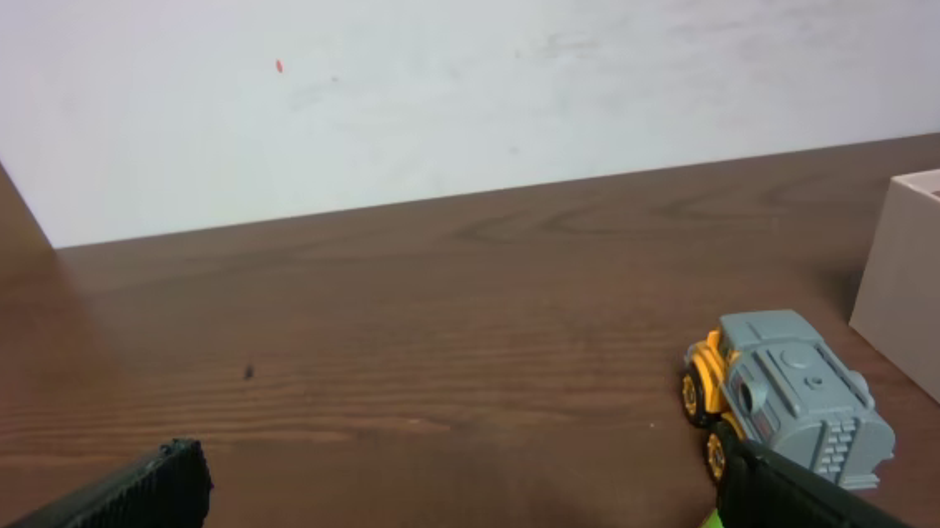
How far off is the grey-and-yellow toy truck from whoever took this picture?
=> It's roughly 226mm from the lens.
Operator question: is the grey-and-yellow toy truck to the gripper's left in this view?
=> no
